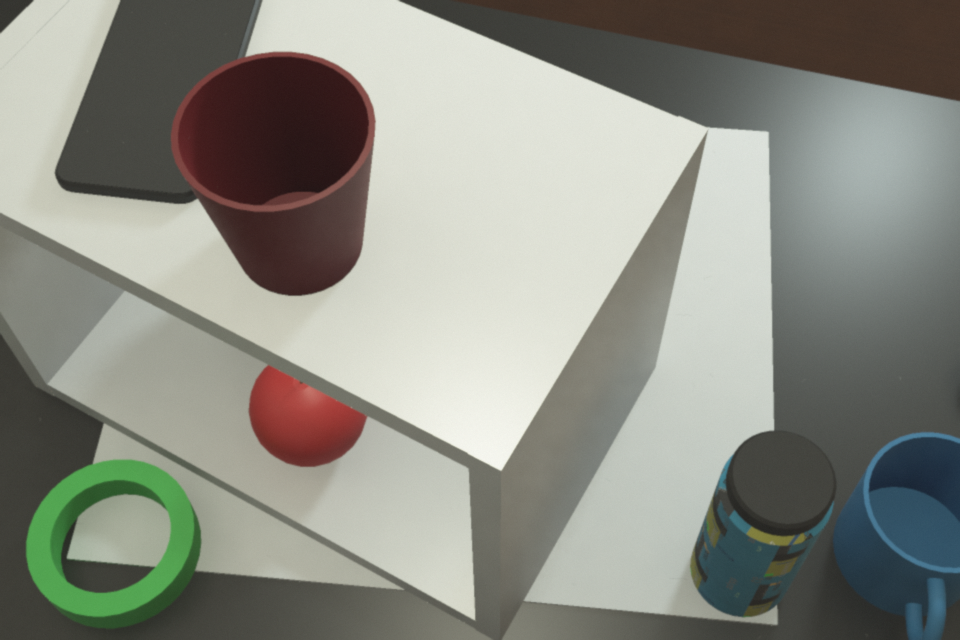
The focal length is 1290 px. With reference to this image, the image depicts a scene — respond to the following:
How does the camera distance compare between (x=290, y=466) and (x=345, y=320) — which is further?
(x=290, y=466)

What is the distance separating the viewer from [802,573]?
0.828 metres

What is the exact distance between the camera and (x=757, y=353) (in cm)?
90.8

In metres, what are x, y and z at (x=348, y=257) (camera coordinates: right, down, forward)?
(-0.063, -0.030, 0.619)

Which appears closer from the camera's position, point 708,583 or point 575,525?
point 708,583

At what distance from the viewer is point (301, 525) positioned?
0.830 m

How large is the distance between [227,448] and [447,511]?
0.153m

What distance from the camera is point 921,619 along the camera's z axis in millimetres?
789

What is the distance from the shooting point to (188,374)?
885 mm

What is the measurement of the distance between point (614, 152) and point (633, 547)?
0.288m

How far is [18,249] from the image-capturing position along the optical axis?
78.8 centimetres

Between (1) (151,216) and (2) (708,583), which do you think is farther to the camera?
(2) (708,583)

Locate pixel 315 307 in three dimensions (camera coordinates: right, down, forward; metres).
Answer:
(-0.080, -0.006, 0.625)

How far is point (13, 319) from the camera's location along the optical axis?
815 mm

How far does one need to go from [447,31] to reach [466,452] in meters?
0.256

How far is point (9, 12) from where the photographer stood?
108.6 cm

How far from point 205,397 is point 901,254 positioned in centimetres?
51.3
